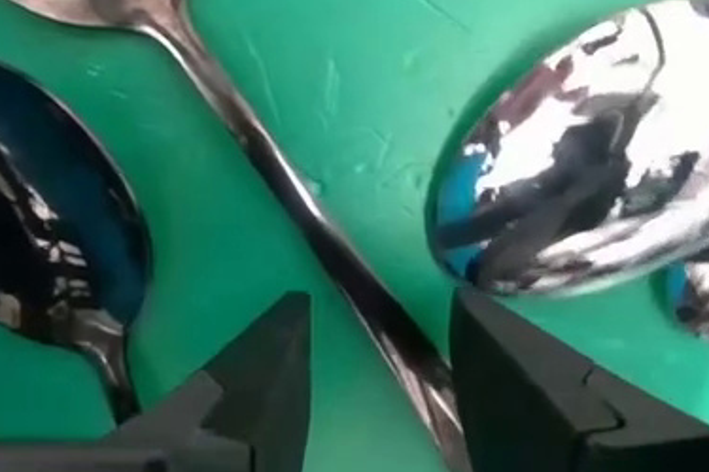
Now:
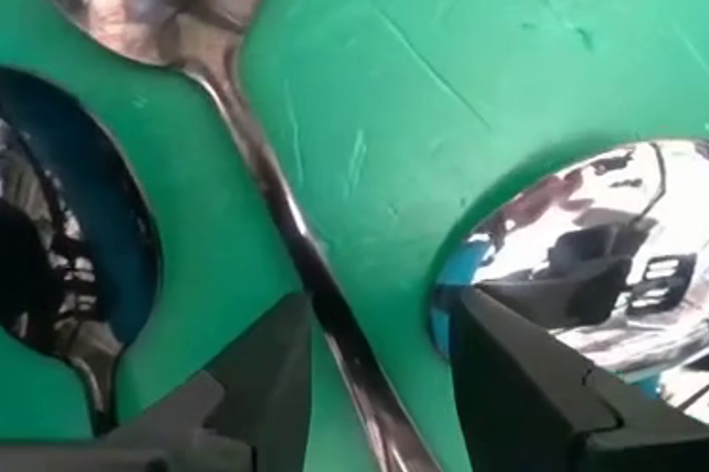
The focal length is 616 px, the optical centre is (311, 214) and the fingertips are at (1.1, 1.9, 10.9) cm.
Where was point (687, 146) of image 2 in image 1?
[682, 5]
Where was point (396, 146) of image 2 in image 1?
[370, 67]
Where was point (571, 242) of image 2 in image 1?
[575, 137]
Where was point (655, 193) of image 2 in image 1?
[654, 66]
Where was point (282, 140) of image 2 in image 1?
[250, 83]
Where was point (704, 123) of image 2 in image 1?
out of view
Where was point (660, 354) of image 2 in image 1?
[683, 234]
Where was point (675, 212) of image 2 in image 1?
[678, 82]
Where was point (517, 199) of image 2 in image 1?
[506, 98]
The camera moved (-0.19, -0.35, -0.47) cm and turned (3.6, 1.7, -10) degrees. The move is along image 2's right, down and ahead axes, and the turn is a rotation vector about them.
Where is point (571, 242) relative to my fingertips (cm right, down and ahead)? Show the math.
In image 1: (575, 137)
Lens distortion: small
Without the rotation = (575, 137) rotated by (-3.6, -1.7, 10) degrees = (559, 221)
Disparity in y = 221 - 242 = -21 px
Pixels from centre = 221 - 214 = 7 px
Depth = (focal length · move down - pixels from centre · move ahead) / disparity = (616 · (-0.35) - 7 · (-0.47)) / (-21) = (-215.6 - (-3.29)) / (-21) = -212.31 / (-21) = 10.1 cm
Right of the camera = (x - centre x) · depth / focal length = (571 - 311) · 10.1 / 616 = 4.3 cm
Down from the camera = (y - centre y) · depth / focal length = (242 - 214) · 10.1 / 616 = 0.5 cm
Offset = (right, down, depth) - fingertips = (4.3, 0.5, 10.1) - (1.1, 1.9, 10.9) = (3.2, -1.4, -0.8) cm
Between the fingers? maybe
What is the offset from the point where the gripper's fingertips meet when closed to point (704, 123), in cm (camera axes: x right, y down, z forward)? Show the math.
In image 1: out of view, so can't triangulate
Depth by eye ≈ 11.5 cm
Right of the camera = (x - centre x) · depth / focal length = (704 - 311) · 11.5 / 616 = 7.3 cm
Down from the camera = (y - centre y) · depth / focal length = (123 - 214) · 11.5 / 616 = -1.7 cm
Offset = (right, down, depth) - fingertips = (7.3, -1.7, 11.5) - (1.1, 1.9, 10.9) = (6.2, -3.6, 0.6) cm
Between the fingers? no
